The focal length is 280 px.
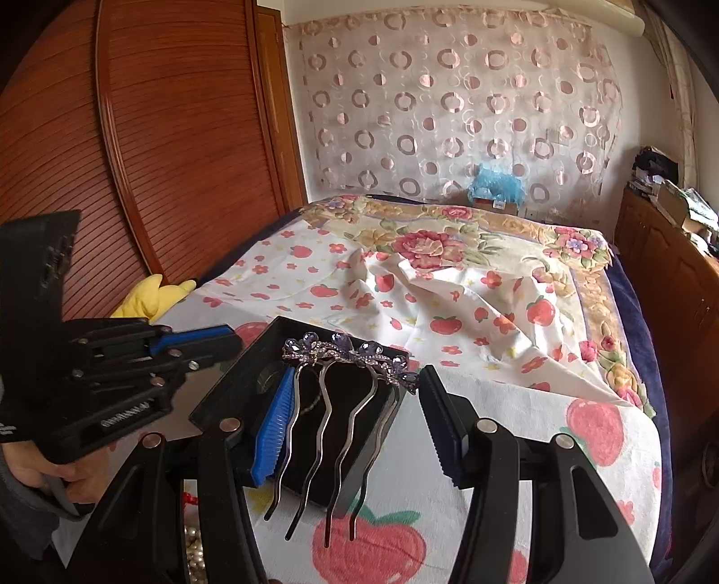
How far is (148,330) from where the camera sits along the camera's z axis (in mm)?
139

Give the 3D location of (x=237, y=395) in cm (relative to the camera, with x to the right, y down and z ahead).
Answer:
(-10.2, 7.8, 21.0)

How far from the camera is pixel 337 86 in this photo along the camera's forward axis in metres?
1.515

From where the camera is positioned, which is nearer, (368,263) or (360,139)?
(368,263)

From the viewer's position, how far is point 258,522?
0.150 meters

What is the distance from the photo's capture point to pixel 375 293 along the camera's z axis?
29.40 inches

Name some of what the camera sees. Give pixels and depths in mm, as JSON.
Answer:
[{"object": "hair comb", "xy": [355, 351], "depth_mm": 128}]

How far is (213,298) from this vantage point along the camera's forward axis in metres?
0.381

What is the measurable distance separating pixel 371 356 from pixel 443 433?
0.055 meters

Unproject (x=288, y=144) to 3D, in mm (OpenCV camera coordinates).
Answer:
(-533, -1213, 1826)

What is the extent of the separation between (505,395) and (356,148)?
2.001 meters

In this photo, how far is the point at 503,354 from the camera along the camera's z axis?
1.620 ft

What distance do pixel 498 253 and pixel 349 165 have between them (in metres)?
1.450

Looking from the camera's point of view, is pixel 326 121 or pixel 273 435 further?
pixel 326 121

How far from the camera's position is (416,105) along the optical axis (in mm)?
1439

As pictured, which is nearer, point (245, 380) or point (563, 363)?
point (245, 380)

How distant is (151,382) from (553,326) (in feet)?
2.114

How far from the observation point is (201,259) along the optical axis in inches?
35.17
